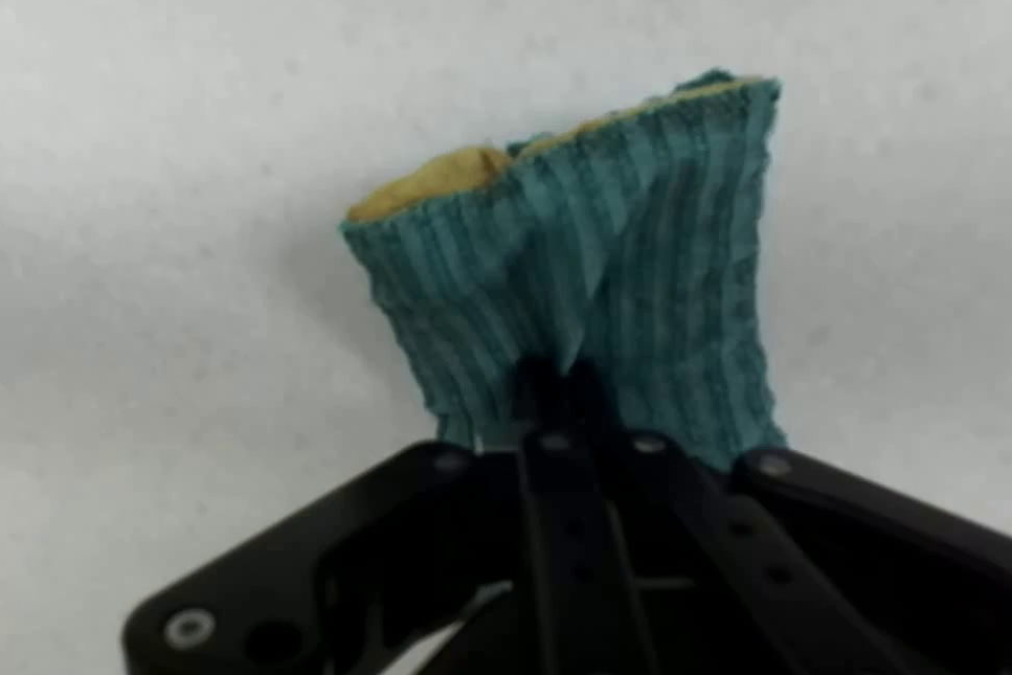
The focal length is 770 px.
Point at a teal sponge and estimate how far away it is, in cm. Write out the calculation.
Position in the image: (674, 272)
Edge pixels: (366, 275), (756, 269)
Apparent size = √((756 - 366)² + (275 - 269)²) = 390 px
Real size ≈ 7.7 cm
Depth = focal length · real size / apparent size = 770 · 7.7 / 390 = 15.2 cm
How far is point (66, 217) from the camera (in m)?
0.18
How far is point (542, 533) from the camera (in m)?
0.10
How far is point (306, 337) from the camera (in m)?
0.18
